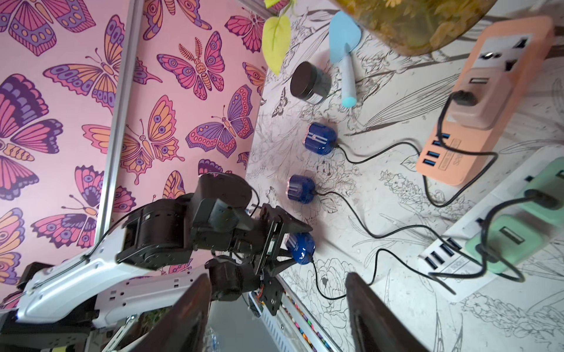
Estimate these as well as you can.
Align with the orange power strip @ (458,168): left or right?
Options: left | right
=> right
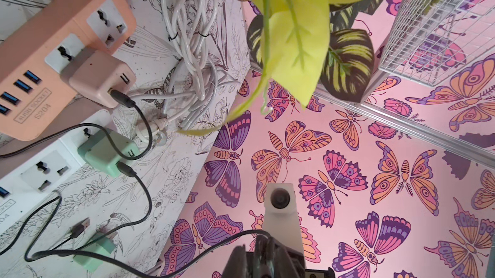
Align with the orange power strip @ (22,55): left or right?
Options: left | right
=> left
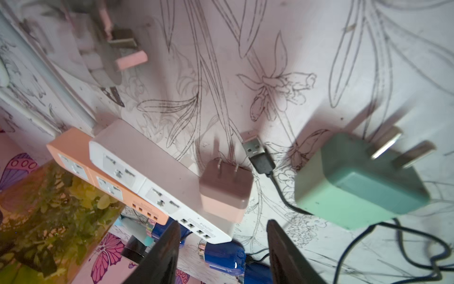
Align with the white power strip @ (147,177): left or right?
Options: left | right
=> left
